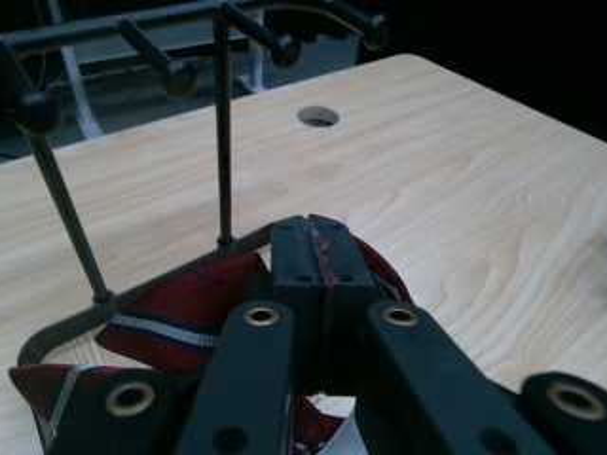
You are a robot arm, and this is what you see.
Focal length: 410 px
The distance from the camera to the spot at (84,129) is 142.0 centimetres.
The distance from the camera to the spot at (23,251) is 30.0 centimetres.
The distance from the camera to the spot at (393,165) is 42.8 centimetres.
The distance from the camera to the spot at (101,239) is 31.7 centimetres.
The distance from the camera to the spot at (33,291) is 27.6 centimetres.
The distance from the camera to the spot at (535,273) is 34.0 centimetres.
